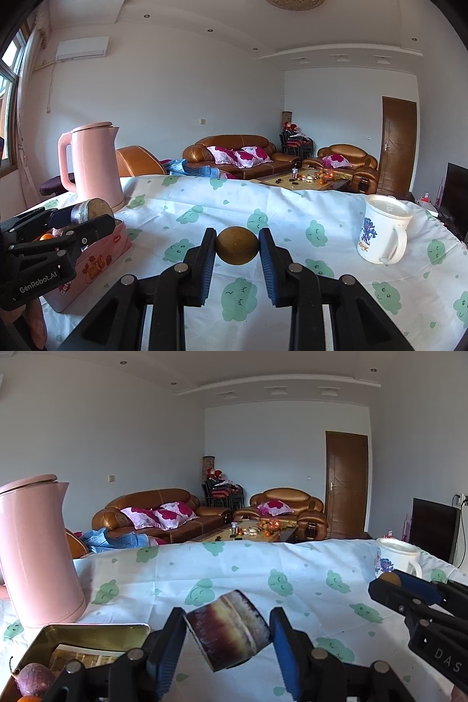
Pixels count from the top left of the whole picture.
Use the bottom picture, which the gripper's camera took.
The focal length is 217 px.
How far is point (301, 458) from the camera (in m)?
3.772
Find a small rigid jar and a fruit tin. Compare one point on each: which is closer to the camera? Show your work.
Small rigid jar: pixel (230, 629), depth: about 9.6 cm
Fruit tin: pixel (92, 631), depth: about 20.5 cm
Depths: 9.6 < 20.5
Closer to the camera: small rigid jar
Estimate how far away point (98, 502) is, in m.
2.332
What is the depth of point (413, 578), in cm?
13.8
